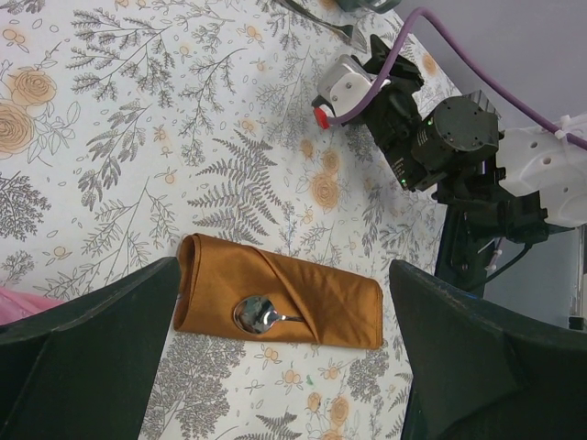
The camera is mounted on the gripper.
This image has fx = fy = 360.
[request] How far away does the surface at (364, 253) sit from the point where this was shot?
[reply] 46.2 cm, roughly.
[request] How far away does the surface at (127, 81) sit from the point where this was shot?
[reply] 32.1 cm, roughly.
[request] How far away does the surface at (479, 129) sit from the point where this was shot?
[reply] 33.8 cm, roughly.
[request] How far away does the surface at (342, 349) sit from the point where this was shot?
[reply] 41.7 cm, roughly.
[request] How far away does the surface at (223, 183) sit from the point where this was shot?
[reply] 36.1 cm, roughly.
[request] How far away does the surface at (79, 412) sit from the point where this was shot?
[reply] 8.0 cm, roughly.
